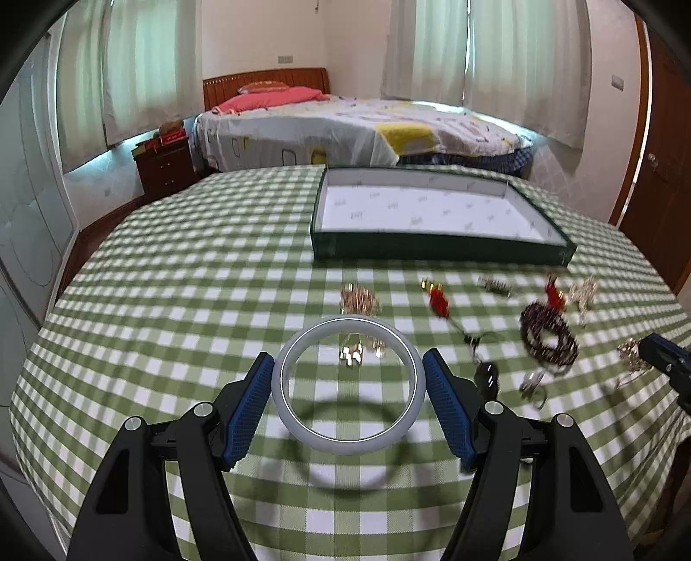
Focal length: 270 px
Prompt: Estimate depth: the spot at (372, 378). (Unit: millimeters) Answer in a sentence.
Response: The range from the camera to the spot at (372, 378) is 171 millimeters.

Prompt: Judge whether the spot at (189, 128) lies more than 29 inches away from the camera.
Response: yes

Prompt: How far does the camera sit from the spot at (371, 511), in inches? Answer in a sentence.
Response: In this image, the depth of the spot at (371, 511) is roughly 4.2 inches.

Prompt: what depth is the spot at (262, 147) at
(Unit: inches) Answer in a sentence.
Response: Relative to the camera, the spot at (262, 147) sits at a depth of 37.5 inches.

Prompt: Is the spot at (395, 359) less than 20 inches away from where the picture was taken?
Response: yes

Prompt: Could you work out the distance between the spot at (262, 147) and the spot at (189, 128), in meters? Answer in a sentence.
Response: The estimated distance from the spot at (189, 128) to the spot at (262, 147) is 1.427 meters.

